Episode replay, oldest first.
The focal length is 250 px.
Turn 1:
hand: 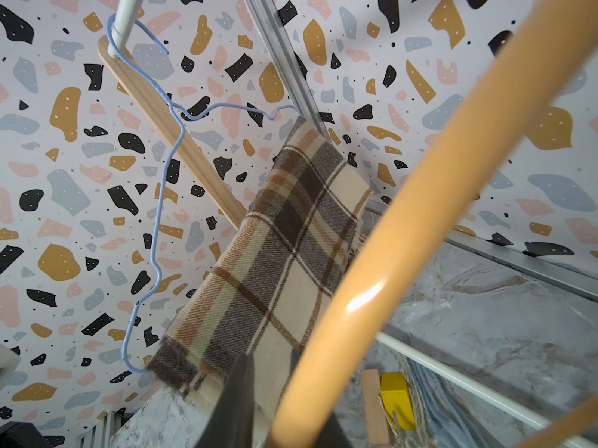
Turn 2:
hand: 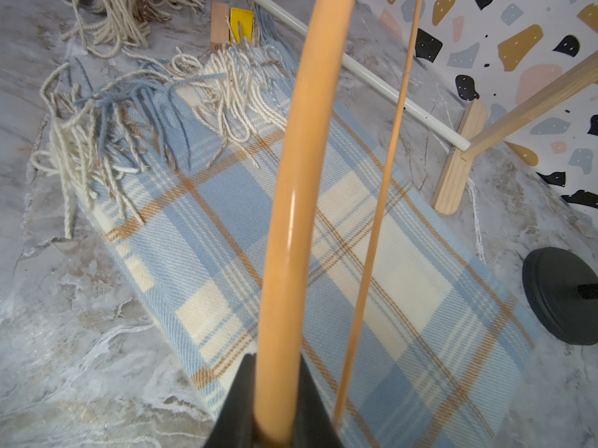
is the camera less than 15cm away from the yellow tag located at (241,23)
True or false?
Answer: false
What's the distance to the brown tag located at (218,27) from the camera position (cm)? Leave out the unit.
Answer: 32.3
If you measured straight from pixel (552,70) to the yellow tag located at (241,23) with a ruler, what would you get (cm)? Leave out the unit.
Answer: 43.6
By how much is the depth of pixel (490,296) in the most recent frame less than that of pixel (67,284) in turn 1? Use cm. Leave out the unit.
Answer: 10.9
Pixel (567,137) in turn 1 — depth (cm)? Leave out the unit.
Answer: 28.1
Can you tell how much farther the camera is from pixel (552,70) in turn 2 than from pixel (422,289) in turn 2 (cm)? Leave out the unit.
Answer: 10.3
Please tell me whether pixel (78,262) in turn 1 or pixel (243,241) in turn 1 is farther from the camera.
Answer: pixel (78,262) in turn 1
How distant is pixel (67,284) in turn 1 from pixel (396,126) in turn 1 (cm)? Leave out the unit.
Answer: 62.6
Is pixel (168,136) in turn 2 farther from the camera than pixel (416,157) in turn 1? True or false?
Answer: false
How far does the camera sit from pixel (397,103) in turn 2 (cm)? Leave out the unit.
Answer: 37.7
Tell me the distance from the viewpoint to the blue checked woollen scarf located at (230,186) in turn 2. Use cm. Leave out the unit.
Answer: 25.6
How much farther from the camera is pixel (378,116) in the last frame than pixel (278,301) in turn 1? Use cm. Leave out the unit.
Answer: 7.6
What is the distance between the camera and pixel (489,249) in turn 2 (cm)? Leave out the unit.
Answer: 35.2
